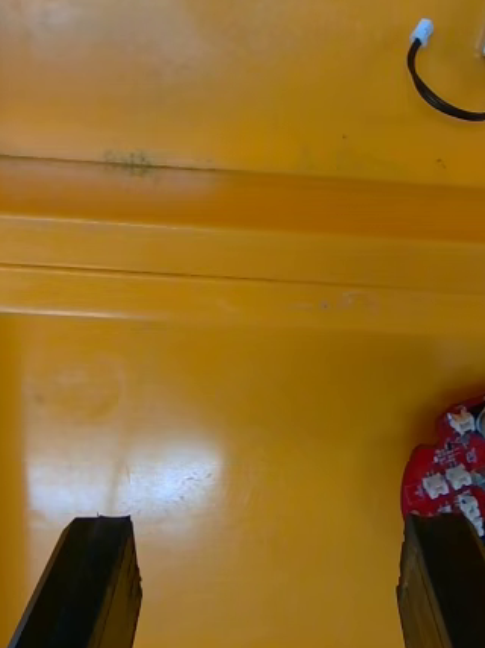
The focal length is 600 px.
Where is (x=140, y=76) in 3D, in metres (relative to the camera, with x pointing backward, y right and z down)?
(-0.210, -0.038, -0.090)

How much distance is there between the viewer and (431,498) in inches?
10.34

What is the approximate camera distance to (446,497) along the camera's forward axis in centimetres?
26.5

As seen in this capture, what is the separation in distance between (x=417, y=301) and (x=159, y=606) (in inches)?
8.73

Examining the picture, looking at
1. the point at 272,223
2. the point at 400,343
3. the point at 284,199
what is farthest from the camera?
the point at 400,343

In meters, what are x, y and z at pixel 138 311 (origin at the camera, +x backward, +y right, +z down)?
(-0.178, -0.030, -0.004)

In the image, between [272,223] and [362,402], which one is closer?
[272,223]

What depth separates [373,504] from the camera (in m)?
0.29

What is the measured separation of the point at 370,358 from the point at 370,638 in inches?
6.30

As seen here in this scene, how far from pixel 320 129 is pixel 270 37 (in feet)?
0.12

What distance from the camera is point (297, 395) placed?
0.26m

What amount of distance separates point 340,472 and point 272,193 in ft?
0.46

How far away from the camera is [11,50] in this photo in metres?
0.21

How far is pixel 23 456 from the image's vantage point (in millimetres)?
280

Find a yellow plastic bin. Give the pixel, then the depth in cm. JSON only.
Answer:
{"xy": [229, 11], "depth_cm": 20.0}

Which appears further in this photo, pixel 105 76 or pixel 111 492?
pixel 111 492

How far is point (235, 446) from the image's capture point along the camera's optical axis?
274 millimetres

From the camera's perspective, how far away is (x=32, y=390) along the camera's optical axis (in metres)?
0.27
